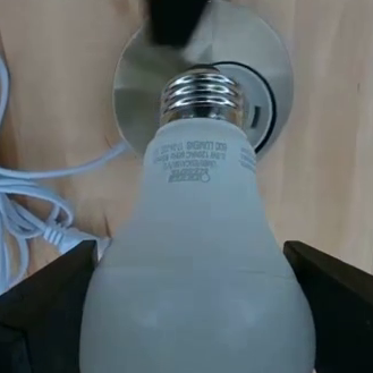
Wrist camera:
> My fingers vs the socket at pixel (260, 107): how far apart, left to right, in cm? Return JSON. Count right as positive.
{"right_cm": 4.5}
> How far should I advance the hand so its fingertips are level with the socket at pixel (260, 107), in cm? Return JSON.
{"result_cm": 11.4}
